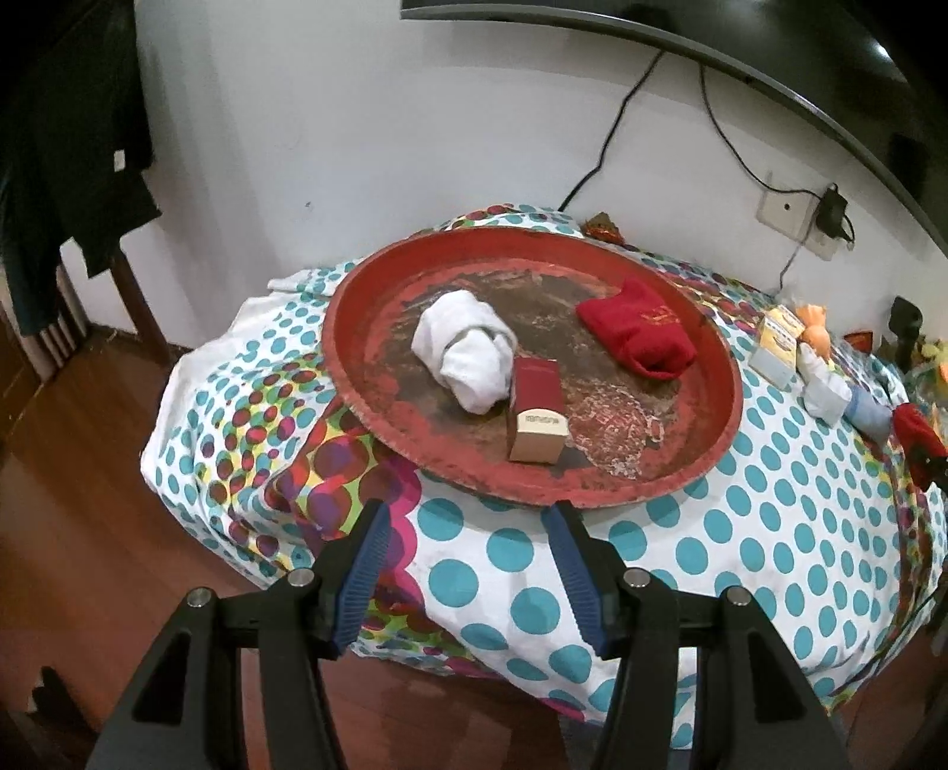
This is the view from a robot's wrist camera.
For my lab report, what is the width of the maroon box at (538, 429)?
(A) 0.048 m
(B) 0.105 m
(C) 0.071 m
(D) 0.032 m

D

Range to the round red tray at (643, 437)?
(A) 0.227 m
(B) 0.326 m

A

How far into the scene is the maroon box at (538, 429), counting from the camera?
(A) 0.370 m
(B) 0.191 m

B

